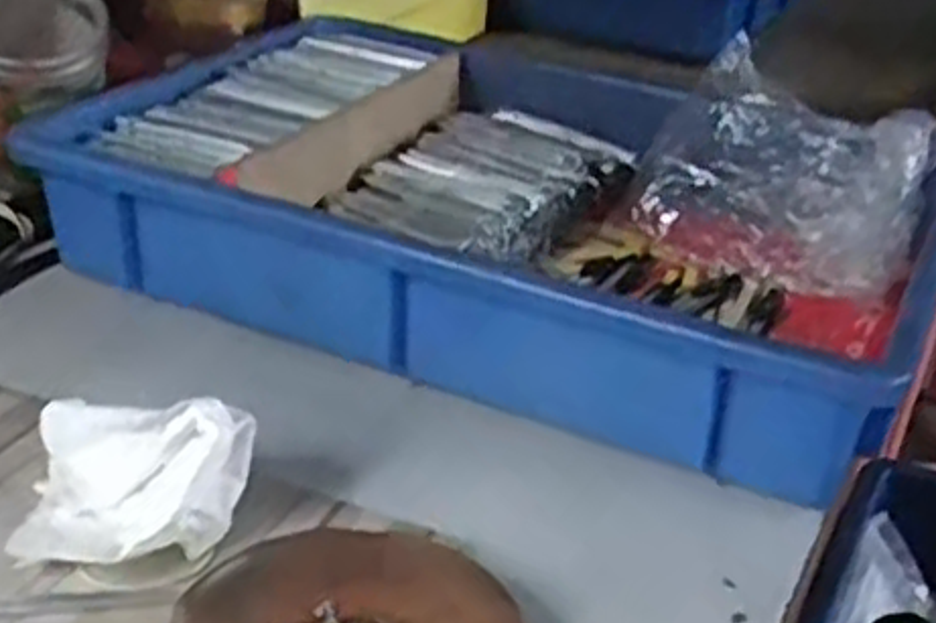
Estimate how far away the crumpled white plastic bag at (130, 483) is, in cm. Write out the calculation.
Endpoints: (6, 552), (255, 420)
Actual size ≈ 10.5 cm
Apparent size = √((255 - 6)² + (552 - 420)²) = 282 px
Focal length ≈ 1220 px
Distance from the camera = focal length · actual size / apparent size = 1220 · 10.5 / 282 = 45.4 cm
